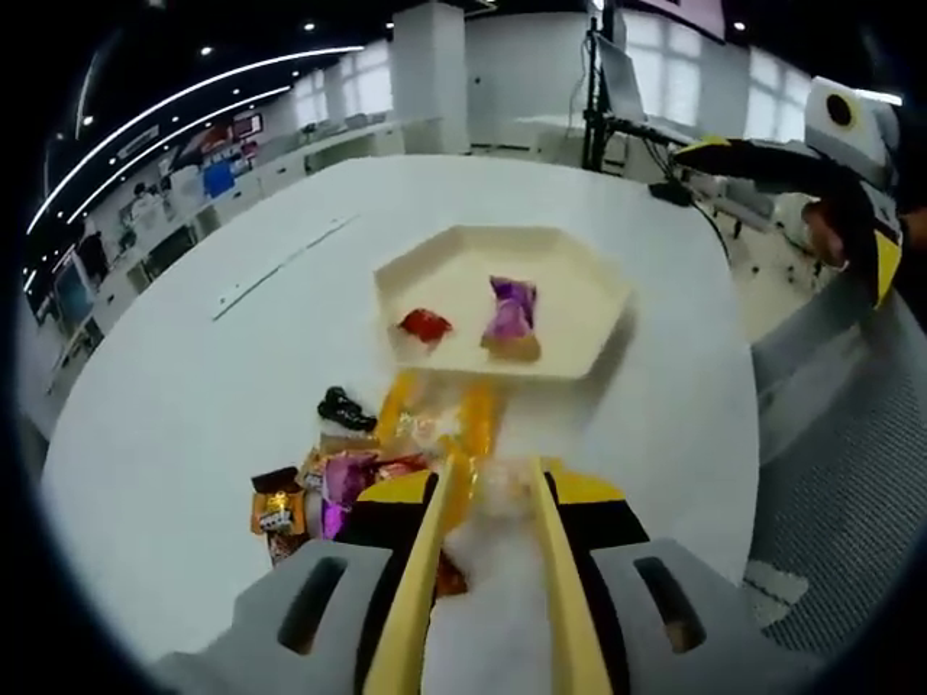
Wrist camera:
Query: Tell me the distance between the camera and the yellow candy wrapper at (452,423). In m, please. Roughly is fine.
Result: 0.17 m
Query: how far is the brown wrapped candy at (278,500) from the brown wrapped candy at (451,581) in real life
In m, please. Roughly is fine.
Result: 0.10 m
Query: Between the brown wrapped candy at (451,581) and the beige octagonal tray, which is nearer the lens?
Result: the brown wrapped candy
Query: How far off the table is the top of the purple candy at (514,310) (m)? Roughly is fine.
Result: 0.03 m
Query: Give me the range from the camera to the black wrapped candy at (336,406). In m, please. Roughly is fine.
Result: 0.19 m
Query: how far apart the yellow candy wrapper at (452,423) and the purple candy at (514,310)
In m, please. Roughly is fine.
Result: 0.10 m
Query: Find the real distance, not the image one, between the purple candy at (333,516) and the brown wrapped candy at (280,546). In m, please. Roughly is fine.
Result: 0.05 m
